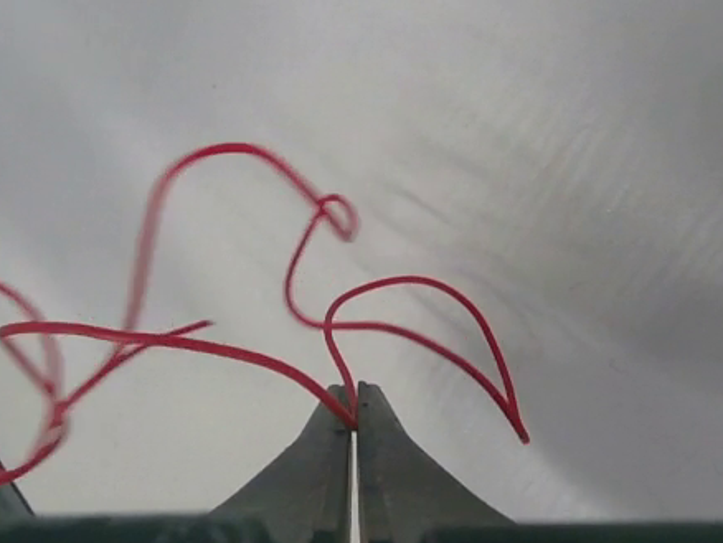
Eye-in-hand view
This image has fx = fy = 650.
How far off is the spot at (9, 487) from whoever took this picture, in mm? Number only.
330
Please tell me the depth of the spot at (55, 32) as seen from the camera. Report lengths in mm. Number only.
288
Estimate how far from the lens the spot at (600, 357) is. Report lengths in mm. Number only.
156
